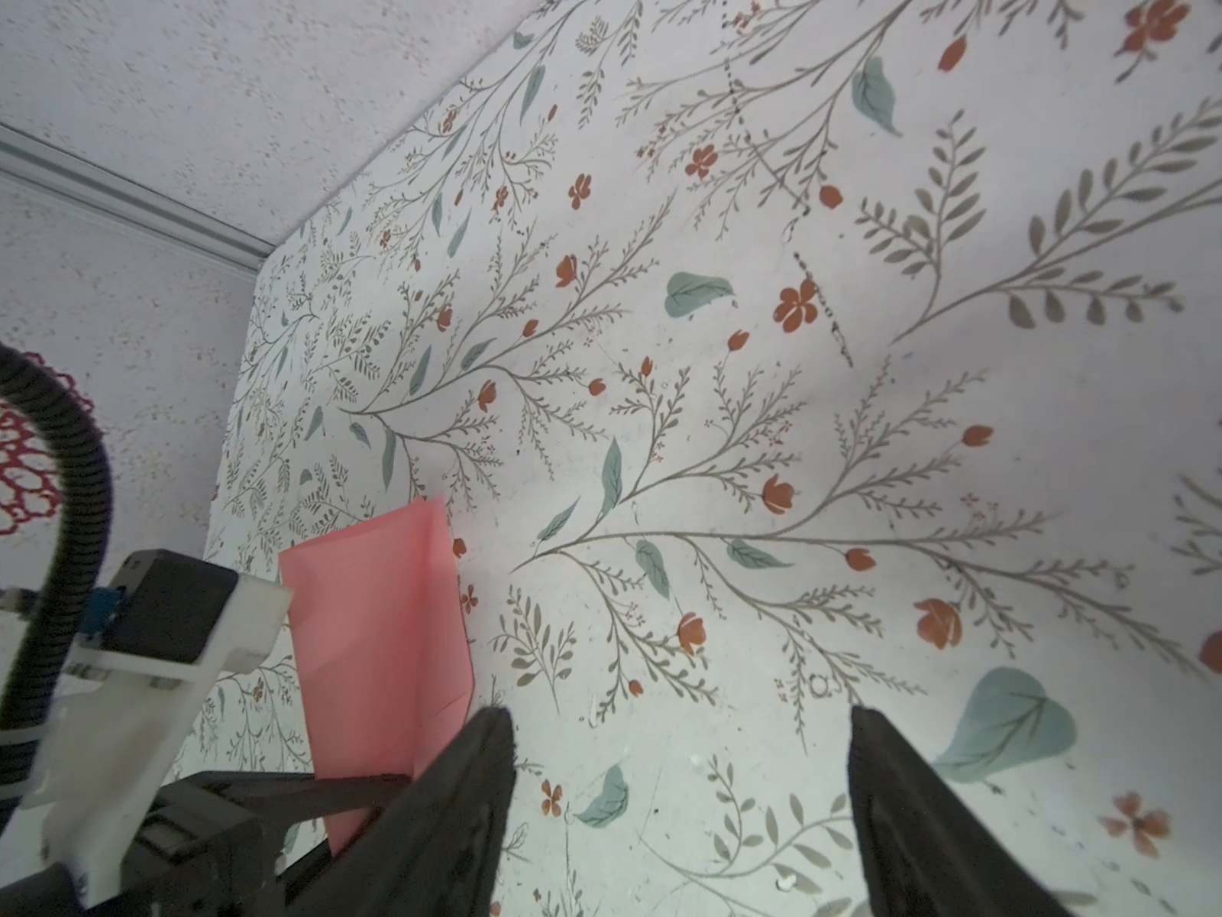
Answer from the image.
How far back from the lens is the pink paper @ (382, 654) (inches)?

9.2 inches

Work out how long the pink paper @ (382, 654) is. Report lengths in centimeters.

11.1 centimeters

